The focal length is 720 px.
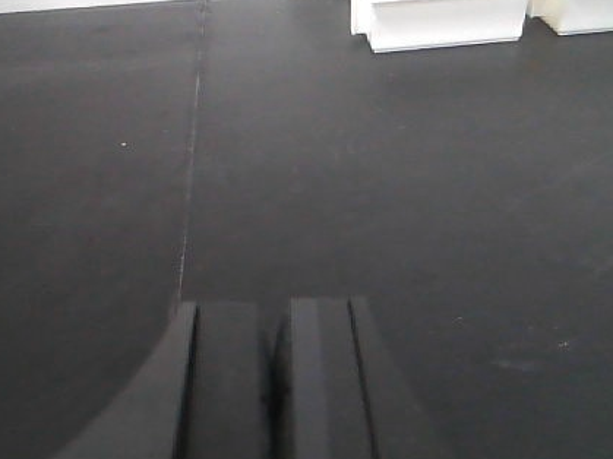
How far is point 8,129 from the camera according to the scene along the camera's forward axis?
20.69 inches

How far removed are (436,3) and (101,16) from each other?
351mm

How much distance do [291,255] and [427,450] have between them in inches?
12.06

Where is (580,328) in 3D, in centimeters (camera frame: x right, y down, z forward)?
(12.2, 4.3, 33.6)

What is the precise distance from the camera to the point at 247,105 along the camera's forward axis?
540 millimetres

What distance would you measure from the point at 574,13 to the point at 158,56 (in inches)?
14.14

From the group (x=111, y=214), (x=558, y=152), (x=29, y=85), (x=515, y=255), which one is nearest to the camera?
(x=515, y=255)

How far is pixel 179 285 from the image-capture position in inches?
14.61

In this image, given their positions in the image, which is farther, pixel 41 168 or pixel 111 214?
pixel 41 168

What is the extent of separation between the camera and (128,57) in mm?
631

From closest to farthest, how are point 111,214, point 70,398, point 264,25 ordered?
point 70,398 → point 111,214 → point 264,25

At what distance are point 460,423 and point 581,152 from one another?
235mm

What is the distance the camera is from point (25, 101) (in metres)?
0.565

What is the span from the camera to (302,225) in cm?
41.0

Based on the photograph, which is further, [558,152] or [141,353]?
[558,152]

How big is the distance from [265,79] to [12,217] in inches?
9.32

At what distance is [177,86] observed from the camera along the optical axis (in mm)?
576

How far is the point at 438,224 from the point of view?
405 mm

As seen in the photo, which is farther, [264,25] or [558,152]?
[264,25]

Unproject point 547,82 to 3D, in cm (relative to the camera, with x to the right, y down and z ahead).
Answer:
(18.0, -11.0, 54.5)

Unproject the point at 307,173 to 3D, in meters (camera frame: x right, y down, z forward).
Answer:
(0.001, -0.036, 0.457)

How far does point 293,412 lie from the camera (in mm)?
90

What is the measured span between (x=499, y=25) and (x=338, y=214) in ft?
0.945
